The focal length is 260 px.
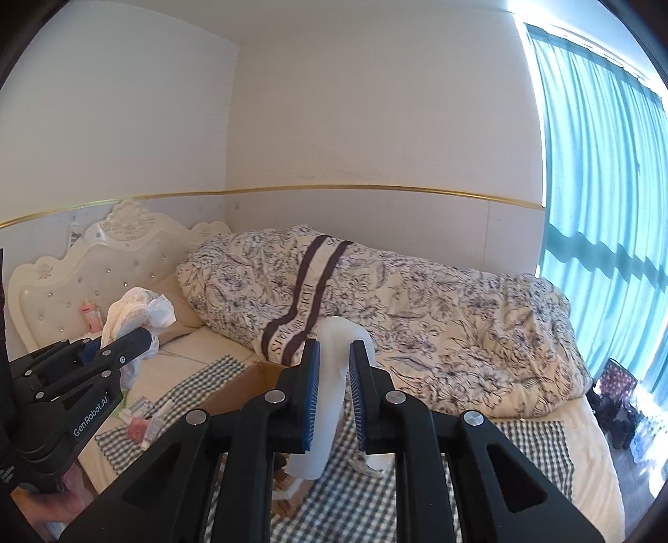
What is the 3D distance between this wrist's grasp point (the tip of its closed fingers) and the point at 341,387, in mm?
21

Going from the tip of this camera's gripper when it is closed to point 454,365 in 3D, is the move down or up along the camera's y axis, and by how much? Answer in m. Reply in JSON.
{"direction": "down", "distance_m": 0.196}

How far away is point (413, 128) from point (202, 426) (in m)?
1.465

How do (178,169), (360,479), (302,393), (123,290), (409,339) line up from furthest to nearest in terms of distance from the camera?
(178,169), (123,290), (409,339), (360,479), (302,393)

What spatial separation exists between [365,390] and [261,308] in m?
0.856

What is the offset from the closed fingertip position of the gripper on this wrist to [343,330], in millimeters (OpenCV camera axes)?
(4, -9, 13)

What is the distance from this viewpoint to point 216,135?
5.104 feet

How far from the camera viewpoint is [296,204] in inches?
60.23

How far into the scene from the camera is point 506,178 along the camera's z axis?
102.4 cm

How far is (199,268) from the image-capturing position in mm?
985

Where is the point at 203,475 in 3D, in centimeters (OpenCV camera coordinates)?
(-3.5, 5.2, 4.8)

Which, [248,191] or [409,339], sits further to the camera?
[248,191]

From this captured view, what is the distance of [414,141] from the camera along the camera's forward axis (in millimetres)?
1176

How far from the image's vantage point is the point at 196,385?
64.1cm

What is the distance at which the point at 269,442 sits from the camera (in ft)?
0.217

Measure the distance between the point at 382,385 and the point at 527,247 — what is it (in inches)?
55.16

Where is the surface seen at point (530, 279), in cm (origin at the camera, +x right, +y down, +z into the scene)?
(73.1, -0.5, 75.2)

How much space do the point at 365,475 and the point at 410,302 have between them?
1.940ft

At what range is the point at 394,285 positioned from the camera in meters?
0.931

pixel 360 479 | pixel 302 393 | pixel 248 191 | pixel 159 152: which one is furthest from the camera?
pixel 248 191

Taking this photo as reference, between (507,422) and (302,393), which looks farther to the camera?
(507,422)

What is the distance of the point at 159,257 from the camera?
1212 mm

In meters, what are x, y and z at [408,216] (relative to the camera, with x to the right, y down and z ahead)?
(0.392, -0.337, 1.285)

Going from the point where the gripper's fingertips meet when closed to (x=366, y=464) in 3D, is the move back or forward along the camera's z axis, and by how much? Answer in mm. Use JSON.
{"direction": "forward", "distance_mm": 276}

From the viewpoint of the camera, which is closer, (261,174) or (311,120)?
(311,120)

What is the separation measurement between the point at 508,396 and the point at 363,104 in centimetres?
151.8

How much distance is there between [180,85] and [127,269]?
1.278 m
